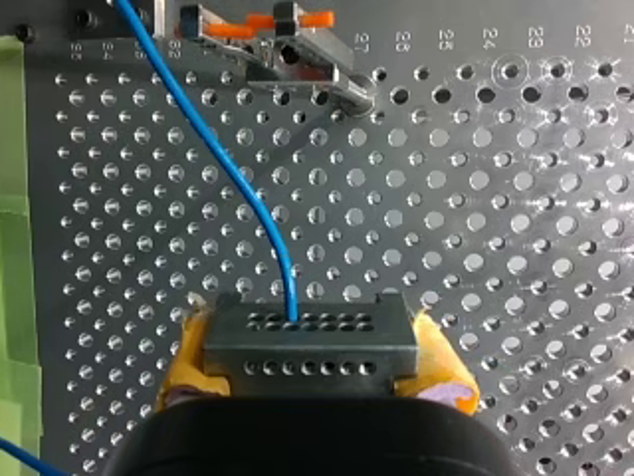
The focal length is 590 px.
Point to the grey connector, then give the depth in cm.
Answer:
[314,328], 11.9 cm

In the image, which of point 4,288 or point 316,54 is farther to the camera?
point 4,288

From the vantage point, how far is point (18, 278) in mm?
358

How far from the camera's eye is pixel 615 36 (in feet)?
0.892

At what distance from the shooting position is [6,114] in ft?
1.138

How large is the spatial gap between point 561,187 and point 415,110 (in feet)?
0.255

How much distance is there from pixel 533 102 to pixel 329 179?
0.103m

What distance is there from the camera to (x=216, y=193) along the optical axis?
323mm

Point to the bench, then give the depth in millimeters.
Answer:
(522,199), 288 millimeters

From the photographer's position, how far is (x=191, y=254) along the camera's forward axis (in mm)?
331

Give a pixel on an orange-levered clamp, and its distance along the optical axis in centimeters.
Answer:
(284, 38), 14.3 centimeters

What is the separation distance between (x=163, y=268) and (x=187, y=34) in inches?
8.18

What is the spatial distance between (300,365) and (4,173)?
306 millimetres

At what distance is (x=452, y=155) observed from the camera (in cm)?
29.4

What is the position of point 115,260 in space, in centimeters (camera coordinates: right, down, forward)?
(-11.6, 1.3, 34.2)

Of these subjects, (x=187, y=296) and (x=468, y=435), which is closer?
(x=468, y=435)

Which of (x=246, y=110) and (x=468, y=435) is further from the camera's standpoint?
(x=246, y=110)

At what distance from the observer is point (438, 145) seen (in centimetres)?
29.4

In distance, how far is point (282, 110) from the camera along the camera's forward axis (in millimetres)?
309

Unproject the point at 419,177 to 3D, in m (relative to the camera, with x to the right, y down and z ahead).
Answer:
(0.050, -0.030, 0.298)

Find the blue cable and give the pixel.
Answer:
[214, 149]
